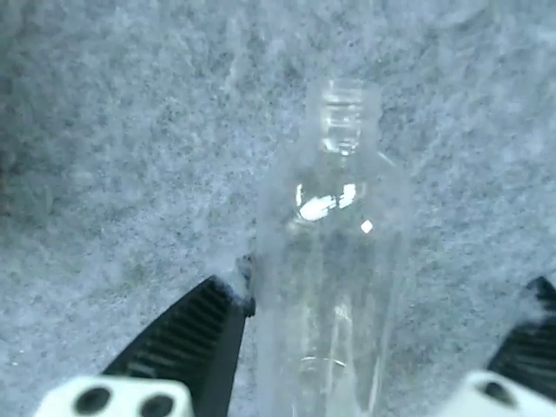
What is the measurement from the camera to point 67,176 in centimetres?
12.4

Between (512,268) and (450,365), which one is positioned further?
(450,365)

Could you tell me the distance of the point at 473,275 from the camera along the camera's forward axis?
0.138 metres

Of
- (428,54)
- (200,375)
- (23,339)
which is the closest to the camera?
(200,375)

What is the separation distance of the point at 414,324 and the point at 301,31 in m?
0.111

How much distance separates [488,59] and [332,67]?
0.137 feet

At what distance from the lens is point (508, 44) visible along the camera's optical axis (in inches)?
4.10

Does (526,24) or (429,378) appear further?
(429,378)

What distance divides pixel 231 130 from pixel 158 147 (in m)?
0.023

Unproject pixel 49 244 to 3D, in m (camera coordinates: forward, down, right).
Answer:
(0.135, 0.013, -0.078)

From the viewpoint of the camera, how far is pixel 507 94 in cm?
11.0

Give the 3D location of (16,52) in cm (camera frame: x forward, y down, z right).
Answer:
(10.7, -4.3, -7.2)

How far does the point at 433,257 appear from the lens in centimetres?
13.4

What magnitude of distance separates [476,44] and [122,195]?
112mm

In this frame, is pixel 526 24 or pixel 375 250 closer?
pixel 526 24

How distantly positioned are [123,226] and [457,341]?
0.131 metres

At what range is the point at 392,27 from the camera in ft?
0.337

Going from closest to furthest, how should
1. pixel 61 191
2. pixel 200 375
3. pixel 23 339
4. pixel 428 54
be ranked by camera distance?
pixel 200 375 → pixel 428 54 → pixel 61 191 → pixel 23 339

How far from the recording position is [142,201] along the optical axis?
0.127 metres

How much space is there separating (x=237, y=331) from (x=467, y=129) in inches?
3.48

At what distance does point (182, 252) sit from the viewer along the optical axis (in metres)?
0.135

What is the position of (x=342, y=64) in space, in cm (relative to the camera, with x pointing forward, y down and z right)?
(10.7, -3.9, 1.8)

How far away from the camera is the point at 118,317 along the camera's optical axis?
0.149 m
